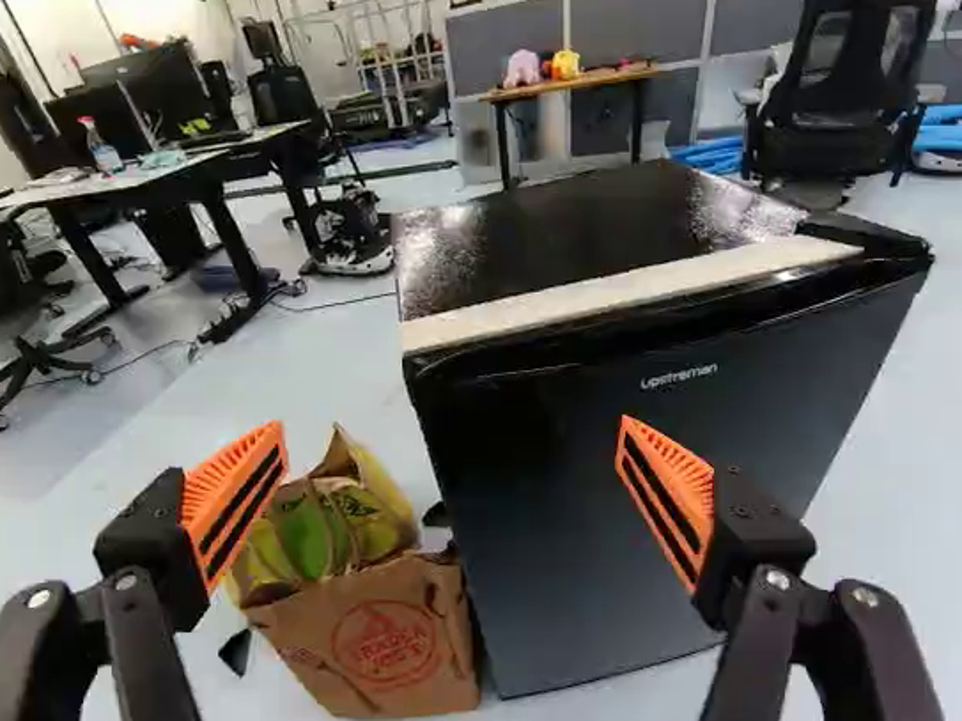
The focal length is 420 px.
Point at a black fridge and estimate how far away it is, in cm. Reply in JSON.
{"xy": [656, 293], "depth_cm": 36.0}
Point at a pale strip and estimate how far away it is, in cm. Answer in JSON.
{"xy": [697, 275], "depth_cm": 37.3}
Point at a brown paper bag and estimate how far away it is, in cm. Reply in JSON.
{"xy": [378, 640], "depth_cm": 71.2}
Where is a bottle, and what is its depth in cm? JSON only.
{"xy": [105, 156], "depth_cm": 169.8}
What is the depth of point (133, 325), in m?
2.416
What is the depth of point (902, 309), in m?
0.367
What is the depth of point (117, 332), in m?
2.377
